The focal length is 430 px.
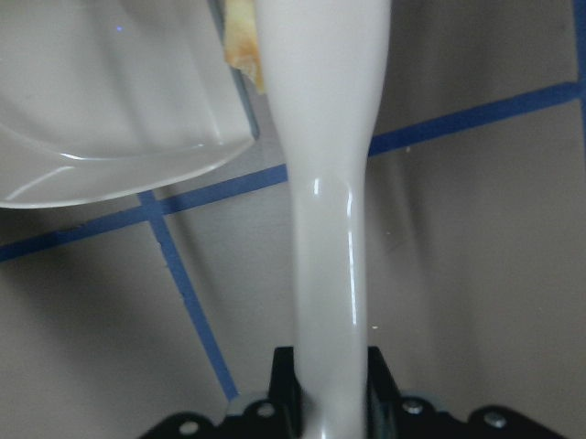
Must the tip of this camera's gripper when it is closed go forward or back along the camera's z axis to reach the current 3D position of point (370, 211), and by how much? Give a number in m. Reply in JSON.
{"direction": "forward", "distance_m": 0.077}

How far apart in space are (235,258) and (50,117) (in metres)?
0.128

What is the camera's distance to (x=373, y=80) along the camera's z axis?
12.2 centimetres

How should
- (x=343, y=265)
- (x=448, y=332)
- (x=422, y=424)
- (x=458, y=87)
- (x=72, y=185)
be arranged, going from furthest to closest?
(x=448, y=332) > (x=72, y=185) > (x=458, y=87) > (x=343, y=265) > (x=422, y=424)

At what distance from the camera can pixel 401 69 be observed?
210 millimetres

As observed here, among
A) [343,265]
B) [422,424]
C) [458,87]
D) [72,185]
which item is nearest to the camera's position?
[422,424]

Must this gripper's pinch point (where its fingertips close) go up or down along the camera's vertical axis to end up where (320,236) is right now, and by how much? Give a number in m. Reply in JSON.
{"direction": "up", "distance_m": 0.053}

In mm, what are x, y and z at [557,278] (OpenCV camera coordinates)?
(150, 33, 241)

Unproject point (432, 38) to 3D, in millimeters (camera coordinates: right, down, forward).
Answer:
(66, -88, 203)

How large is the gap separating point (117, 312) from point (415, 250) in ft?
0.635

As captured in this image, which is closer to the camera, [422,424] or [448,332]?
[422,424]

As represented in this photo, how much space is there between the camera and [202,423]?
107mm

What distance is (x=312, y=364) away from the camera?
5.06 inches

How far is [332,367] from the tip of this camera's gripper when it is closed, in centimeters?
3.5

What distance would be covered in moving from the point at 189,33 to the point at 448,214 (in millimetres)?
165

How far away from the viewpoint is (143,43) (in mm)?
214

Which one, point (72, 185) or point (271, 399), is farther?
point (72, 185)

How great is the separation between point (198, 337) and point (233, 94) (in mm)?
158

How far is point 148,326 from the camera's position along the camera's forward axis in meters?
0.280

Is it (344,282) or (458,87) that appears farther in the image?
(458,87)

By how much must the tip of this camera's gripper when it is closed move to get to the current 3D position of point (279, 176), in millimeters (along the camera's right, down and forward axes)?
(-20, -83, 75)

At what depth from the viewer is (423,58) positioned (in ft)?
0.678

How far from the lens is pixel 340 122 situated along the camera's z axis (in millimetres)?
121

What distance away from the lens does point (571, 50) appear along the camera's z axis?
19.9 cm

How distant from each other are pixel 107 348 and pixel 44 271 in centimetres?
6.7

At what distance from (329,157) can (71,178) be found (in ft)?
0.571

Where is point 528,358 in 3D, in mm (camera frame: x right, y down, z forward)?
(145, 85, 262)
